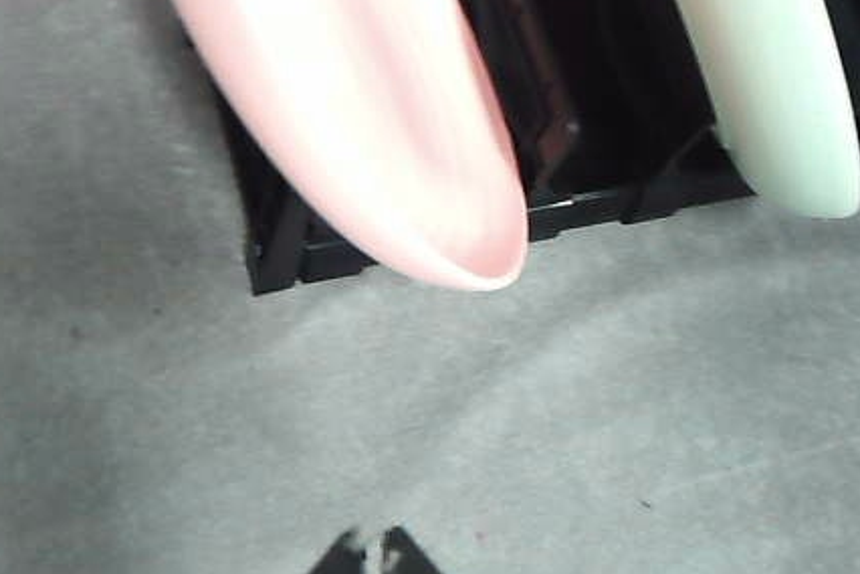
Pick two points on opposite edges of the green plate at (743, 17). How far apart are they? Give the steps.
Real size ≈ 4.0 cm
Opposite edges: (693, 49), (824, 0)
Apparent size = √((824 − 693)² + (49 − 0)²) = 140 px
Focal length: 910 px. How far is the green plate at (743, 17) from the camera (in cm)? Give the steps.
Depth = focal length × real size ÷ apparent size = 910 × 4.0 ÷ 140 = 26.0 cm
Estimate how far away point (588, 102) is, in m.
0.374
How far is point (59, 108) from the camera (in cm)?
34.2
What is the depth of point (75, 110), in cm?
34.4
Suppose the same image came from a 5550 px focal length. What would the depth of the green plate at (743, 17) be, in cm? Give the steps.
Depth = focal length × real size ÷ apparent size = 5550 × 4.0 ÷ 140 = 158.6 cm
